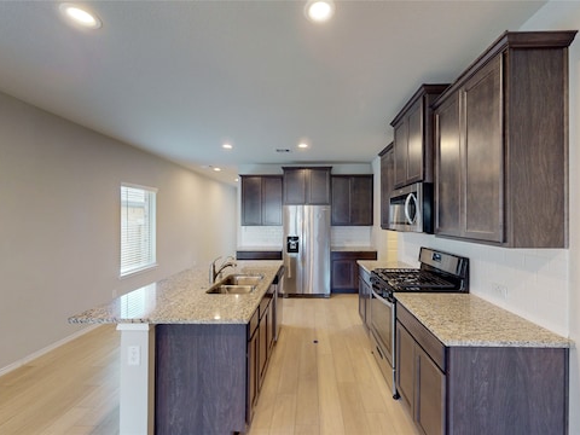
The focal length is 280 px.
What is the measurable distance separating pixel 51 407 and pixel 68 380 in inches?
16.1

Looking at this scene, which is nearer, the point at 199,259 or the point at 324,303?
the point at 324,303

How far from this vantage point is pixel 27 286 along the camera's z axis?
3.08m

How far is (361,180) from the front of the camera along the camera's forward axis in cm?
569

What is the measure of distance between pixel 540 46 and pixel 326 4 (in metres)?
1.11

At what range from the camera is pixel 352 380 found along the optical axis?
2.64 metres

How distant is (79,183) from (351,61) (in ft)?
11.9

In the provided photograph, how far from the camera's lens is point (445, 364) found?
1.44 metres

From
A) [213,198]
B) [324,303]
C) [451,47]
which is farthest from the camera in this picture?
[213,198]

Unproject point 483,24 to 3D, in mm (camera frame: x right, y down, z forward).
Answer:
(1159, -1147, 1625)

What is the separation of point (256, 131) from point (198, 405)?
116 inches

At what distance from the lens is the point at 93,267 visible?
3967 millimetres

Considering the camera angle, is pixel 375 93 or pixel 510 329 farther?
pixel 375 93

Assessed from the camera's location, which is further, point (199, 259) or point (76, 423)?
point (199, 259)

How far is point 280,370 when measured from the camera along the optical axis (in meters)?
2.83

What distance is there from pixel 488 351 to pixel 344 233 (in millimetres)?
4578

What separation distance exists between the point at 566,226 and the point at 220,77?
247 centimetres

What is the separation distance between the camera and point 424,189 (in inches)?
90.9

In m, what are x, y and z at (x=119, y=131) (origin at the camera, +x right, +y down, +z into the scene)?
(-2.24, -1.15, 3.91)

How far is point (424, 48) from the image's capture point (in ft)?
6.13

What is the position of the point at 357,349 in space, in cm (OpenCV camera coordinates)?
(78, 152, 323)

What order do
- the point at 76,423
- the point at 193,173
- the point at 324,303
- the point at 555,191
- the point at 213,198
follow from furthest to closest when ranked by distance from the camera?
the point at 213,198 → the point at 193,173 → the point at 324,303 → the point at 76,423 → the point at 555,191

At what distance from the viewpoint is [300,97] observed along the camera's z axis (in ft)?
8.69
